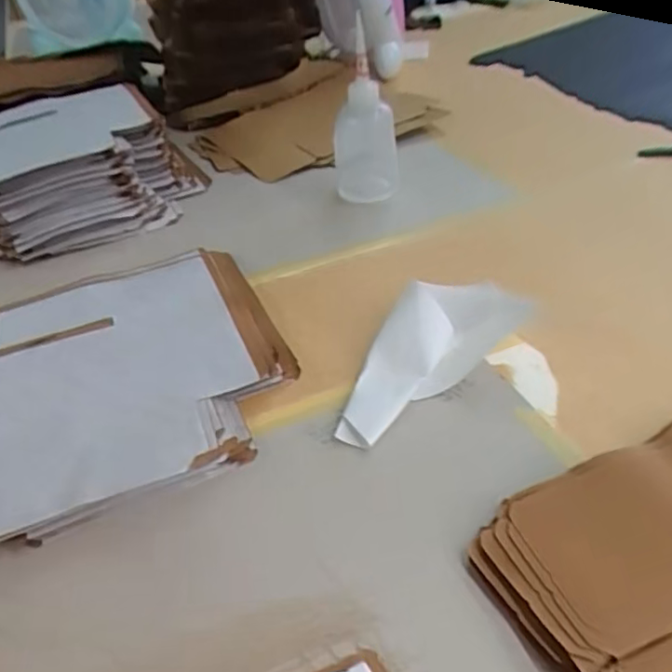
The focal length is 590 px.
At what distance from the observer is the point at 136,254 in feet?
1.983

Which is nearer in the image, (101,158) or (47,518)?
(47,518)

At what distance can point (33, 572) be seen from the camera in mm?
323

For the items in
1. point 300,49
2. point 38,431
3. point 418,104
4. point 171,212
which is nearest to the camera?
point 38,431

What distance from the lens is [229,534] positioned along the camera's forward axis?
333mm

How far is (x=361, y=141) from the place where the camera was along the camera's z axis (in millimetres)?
610

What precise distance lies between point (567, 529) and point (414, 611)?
87 mm

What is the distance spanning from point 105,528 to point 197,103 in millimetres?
614

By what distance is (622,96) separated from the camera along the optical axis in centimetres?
77.5

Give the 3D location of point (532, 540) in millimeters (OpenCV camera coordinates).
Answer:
(100, 104, 299)

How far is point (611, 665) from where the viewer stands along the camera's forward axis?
0.254m

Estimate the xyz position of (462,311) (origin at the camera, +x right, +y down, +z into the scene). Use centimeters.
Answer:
(9.5, -1.9, 44.3)

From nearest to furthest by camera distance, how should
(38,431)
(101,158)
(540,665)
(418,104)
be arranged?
(540,665) < (38,431) < (101,158) < (418,104)

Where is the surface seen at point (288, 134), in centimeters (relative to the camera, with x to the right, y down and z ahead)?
(-7.6, -32.4, 94.0)

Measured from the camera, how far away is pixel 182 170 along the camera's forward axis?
680mm

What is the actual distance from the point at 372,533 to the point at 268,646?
3.15 inches

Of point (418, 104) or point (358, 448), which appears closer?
point (358, 448)

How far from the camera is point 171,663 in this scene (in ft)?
0.934

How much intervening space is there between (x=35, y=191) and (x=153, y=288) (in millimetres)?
169

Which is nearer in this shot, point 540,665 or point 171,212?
point 540,665

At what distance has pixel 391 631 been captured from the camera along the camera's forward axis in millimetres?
287

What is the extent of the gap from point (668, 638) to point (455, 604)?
0.306 feet

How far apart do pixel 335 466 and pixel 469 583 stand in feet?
0.341
